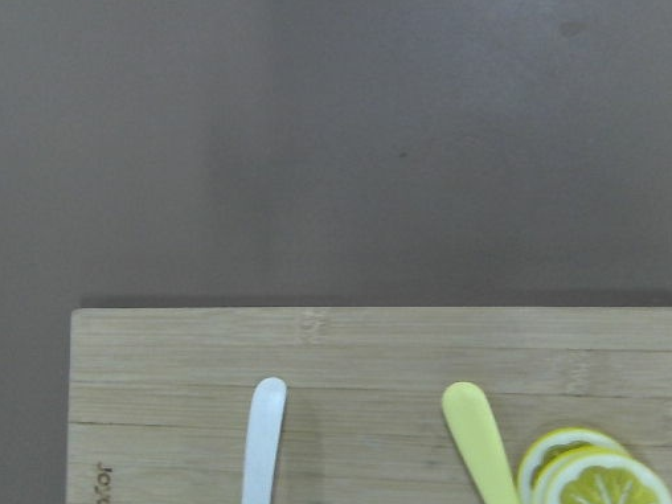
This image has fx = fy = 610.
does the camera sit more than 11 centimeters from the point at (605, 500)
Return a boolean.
True
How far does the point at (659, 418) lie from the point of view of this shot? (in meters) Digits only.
0.291
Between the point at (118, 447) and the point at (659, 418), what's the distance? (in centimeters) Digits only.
27.9
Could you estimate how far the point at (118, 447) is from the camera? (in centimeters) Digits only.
34.3
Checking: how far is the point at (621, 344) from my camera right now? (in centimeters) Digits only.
29.6
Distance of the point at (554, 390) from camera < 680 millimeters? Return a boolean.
True
